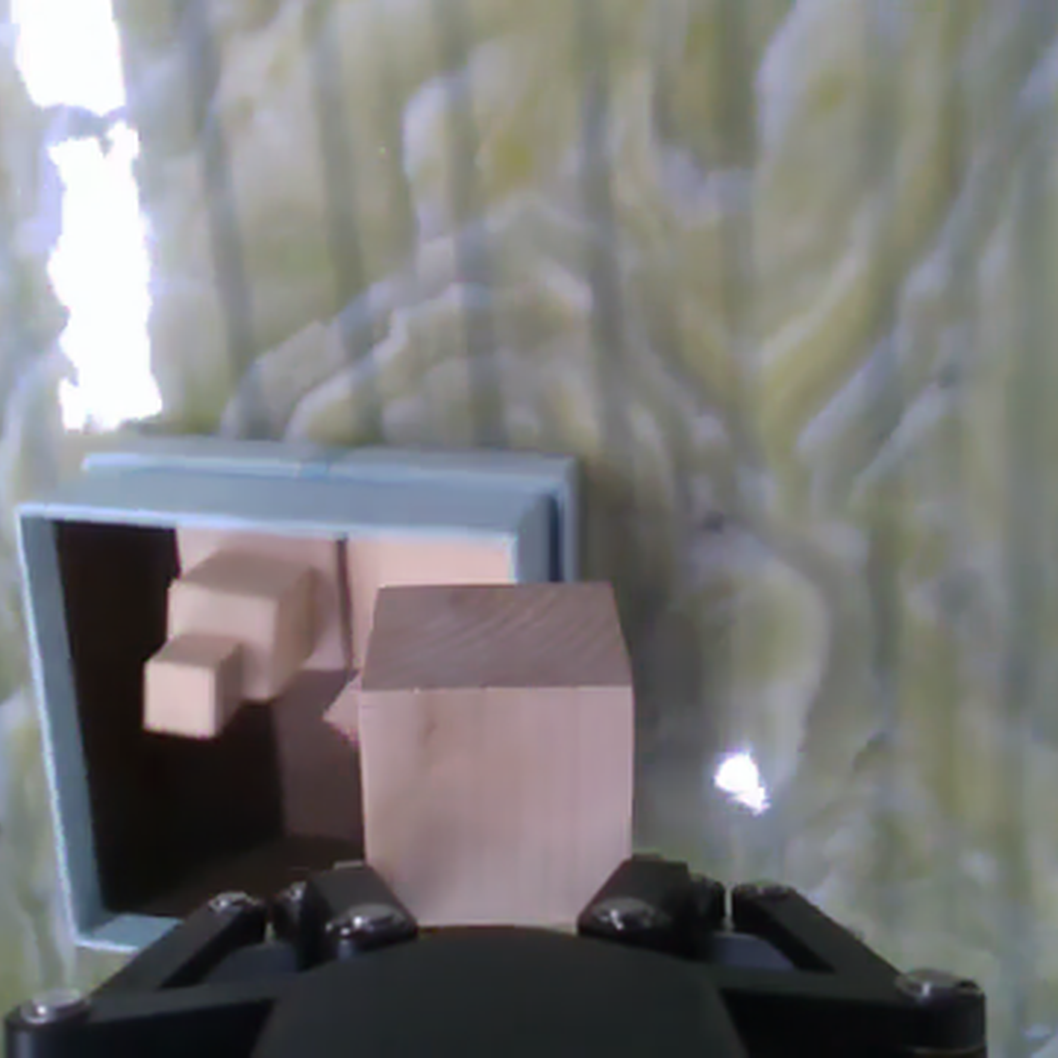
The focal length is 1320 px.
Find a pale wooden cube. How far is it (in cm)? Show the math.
Position in the image: (192, 674)
Opposite edges: (192, 636), (192, 736)
Size in the image = 736 − 636 = 100 px
Real size ≈ 2.7 cm
Depth = focal length × real size / size in the image = 1320 × 2.7 / 100 = 35.6 cm
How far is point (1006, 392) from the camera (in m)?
0.384
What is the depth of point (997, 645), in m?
0.408
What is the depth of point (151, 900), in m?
0.433
